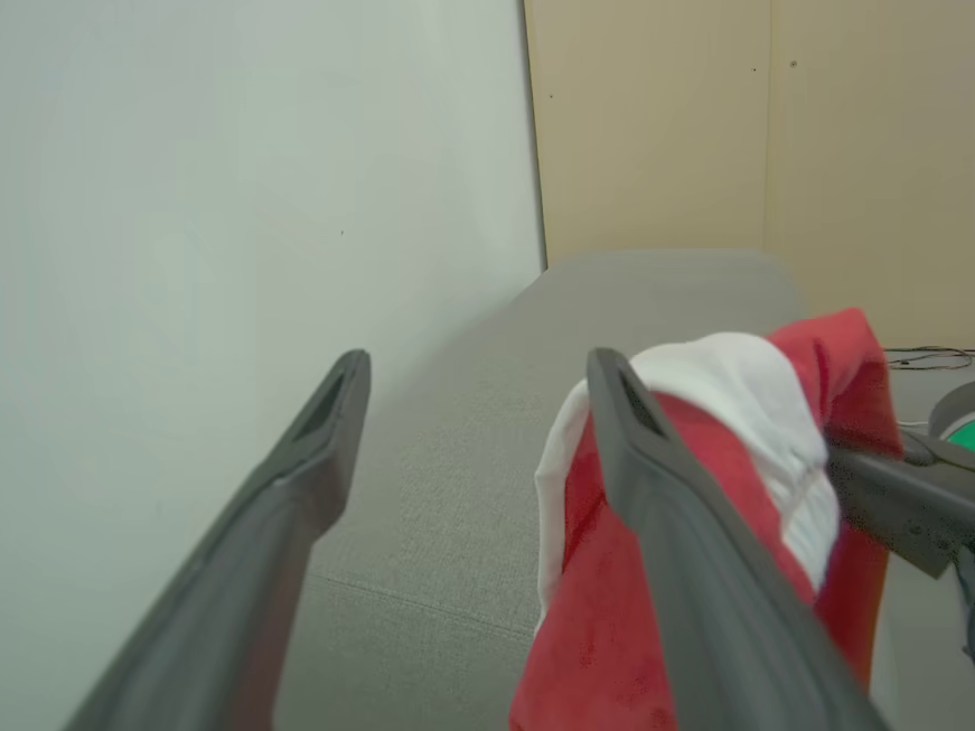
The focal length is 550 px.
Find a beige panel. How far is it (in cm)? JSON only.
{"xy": [762, 92], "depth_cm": 116.7}
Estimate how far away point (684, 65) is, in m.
1.19
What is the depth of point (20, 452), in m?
0.42
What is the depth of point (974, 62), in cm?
105.1
